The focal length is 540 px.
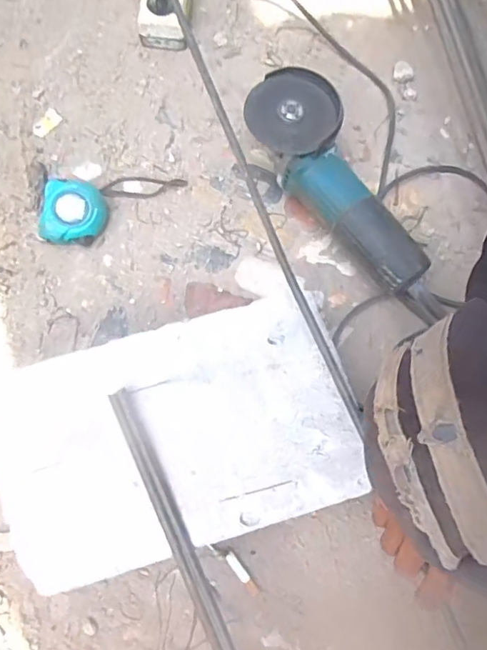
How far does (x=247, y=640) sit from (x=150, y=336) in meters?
0.314

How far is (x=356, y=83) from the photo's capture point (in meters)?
0.700

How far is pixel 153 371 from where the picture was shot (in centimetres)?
49.0

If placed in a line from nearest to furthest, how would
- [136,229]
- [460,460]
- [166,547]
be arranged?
1. [460,460]
2. [166,547]
3. [136,229]

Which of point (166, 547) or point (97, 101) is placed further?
point (97, 101)

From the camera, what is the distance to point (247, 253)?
0.639 metres

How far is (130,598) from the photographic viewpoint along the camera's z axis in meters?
0.530

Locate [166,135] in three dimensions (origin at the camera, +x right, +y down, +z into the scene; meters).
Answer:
(-0.096, -0.236, 0.682)

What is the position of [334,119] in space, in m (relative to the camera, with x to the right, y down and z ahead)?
(0.098, -0.221, 0.585)

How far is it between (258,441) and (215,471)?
0.154 ft

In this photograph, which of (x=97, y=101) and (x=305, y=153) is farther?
(x=97, y=101)

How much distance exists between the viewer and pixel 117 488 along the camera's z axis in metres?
0.468

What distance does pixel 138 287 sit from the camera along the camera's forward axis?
626 millimetres

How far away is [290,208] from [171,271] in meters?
0.161

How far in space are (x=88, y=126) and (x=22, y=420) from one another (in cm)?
38.8

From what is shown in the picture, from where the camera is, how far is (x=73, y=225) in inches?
24.17

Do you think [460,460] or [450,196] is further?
[450,196]

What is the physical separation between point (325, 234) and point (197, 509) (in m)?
0.351

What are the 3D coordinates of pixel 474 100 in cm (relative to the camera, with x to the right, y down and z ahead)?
(26.5, -25.7, 61.9)

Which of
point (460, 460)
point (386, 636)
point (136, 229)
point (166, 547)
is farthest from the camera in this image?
point (136, 229)

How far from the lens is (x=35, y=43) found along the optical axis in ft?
2.372

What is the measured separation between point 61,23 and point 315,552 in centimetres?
72.9

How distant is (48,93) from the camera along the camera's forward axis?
703mm
